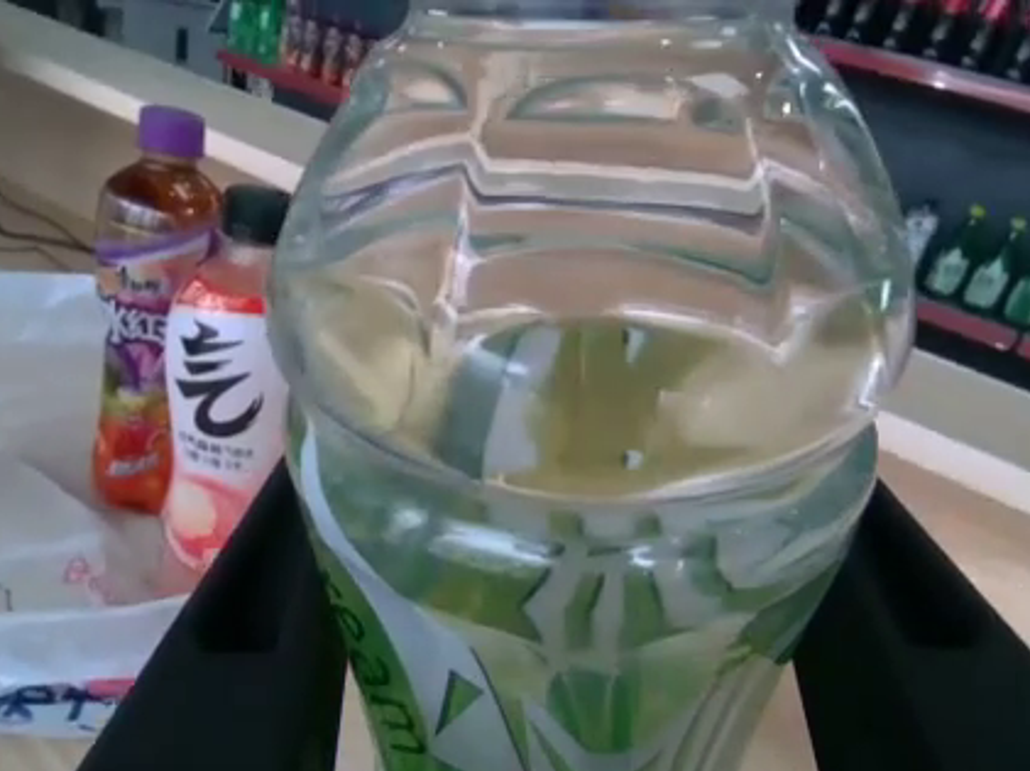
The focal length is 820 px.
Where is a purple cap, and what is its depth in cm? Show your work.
Pixel: (172, 130)
Opposite edges: (138, 132), (204, 132)
Size in the image = 204 - 138 = 66 px
Physical size ~ 3.1 cm
Distance = focal length * physical size / size in the image = 820 * 3.1 / 66 = 38.5 cm
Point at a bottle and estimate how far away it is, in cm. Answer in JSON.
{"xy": [160, 194], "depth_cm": 39.1}
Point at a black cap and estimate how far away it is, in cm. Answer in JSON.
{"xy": [253, 204], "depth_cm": 32.4}
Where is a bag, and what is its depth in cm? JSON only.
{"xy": [8, 637], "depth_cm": 31.2}
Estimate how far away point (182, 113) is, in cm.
38.8
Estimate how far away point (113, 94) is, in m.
0.607
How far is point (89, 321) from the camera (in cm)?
46.5
